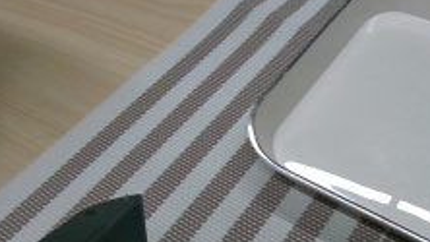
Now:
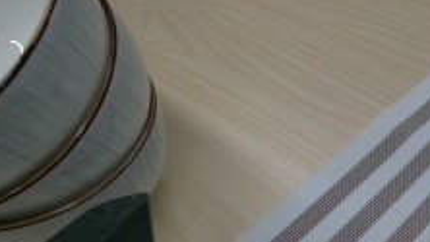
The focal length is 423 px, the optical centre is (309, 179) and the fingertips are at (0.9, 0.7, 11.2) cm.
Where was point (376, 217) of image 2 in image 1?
[218, 86]
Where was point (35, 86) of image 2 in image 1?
out of view
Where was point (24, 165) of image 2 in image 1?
out of view
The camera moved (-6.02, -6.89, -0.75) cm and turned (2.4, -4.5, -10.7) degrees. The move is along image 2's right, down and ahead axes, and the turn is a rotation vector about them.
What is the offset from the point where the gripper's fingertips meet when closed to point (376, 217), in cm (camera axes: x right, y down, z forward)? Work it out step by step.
In image 1: (218, 86)
Lens distortion: small
Corrected for the turn = (218, 86) rotated by (-2.4, 4.5, 10.7) degrees = (269, 93)
Parallax in y = 93 − 217 = -124 px
Pixels from centre = 93 − 179 = -86 px
Depth = (focal length × move down − pixels from centre × move ahead) ÷ parallax = (423 × (-6.89) − (-86) × (-0.75)) ÷ (-124) = (-2914.47 − 64.5) ÷ (-124) = -2978.97 ÷ (-124) = 24.0 cm
Right of the camera = (x − centre x) × depth ÷ focal length = (376 − 309) × 24.0 ÷ 423 = 3.8 cm
Down from the camera = (y − centre y) × depth ÷ focal length = (217 − 179) × 24.0 ÷ 423 = 2.2 cm
From the fingertips = (right, down, depth) − fingertips = (3.8, 2.2, 24.0) − (0.9, 0.7, 11.2) = (2.9, 1.5, 12.8) cm
Between the fingers? no
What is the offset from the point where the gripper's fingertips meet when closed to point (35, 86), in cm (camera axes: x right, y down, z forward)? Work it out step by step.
In image 1: out of view, so can't triangulate
Estimated depth ≈ 13.4 cm
Right of the camera = (x − centre x) × depth ÷ focal length = (35 − 309) × 13.4 ÷ 423 = -8.7 cm
Down from the camera = (y − centre y) × depth ÷ focal length = (86 − 179) × 13.4 ÷ 423 = -2.9 cm
From the fingertips = (right, down, depth) − fingertips = (-8.7, -2.9, 13.4) − (0.9, 0.7, 11.2) = (-9.6, -3.6, 2.2) cm
Between the fingers? no
